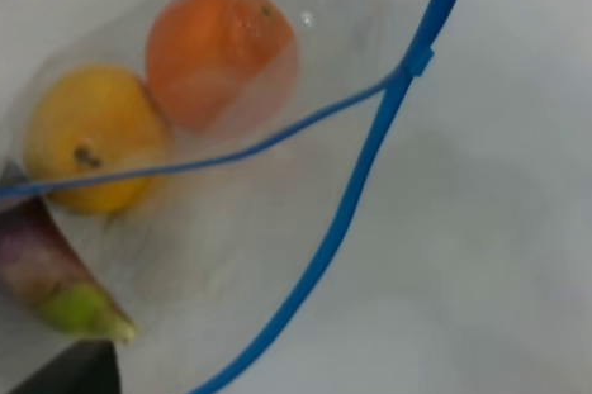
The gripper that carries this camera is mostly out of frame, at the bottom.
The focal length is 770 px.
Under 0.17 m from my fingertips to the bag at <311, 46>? No.
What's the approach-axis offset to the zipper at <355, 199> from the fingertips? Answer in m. Approx. 0.272 m.
